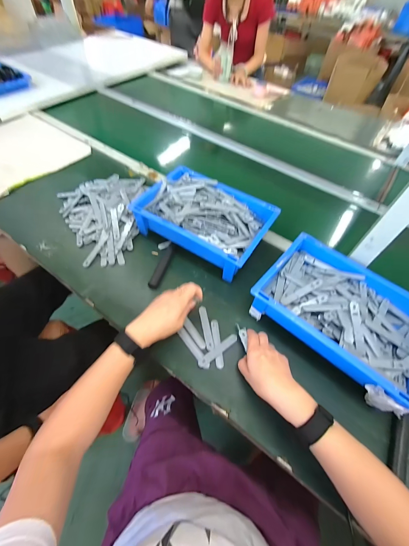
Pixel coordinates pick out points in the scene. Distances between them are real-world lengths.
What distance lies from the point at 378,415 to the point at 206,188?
1.928 ft

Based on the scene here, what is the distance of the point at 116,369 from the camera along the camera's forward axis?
0.362 meters

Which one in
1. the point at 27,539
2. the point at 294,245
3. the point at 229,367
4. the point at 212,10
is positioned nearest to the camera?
the point at 27,539

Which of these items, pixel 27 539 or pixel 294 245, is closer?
pixel 27 539

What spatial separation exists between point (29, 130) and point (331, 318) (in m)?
1.176

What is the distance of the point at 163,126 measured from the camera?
2.245 meters

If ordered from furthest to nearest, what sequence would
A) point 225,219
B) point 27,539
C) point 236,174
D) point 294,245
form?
point 236,174 > point 225,219 > point 294,245 > point 27,539

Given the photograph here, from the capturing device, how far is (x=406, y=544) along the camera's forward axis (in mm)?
256

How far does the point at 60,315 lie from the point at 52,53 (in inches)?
61.63

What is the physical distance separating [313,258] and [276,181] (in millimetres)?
1499

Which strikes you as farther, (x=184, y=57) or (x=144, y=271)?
(x=184, y=57)

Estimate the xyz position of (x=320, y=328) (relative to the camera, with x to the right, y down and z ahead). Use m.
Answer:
(0.224, 0.108, 0.458)

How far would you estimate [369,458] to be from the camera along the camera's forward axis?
11.73 inches

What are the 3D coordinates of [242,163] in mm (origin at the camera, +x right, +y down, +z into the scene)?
(310, -896, 1941)

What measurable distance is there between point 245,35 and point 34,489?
2.037m

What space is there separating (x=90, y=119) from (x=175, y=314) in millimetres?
2103

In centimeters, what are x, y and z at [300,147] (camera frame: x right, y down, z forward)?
(58.1, -76.1, 143.8)

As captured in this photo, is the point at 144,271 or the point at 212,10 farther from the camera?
the point at 212,10

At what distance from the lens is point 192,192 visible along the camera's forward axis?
0.600 meters

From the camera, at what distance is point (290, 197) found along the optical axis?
1.801m

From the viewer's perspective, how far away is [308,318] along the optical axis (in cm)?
46.1

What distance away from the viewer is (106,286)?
537 millimetres

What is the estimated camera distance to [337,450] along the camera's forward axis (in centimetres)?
32.0
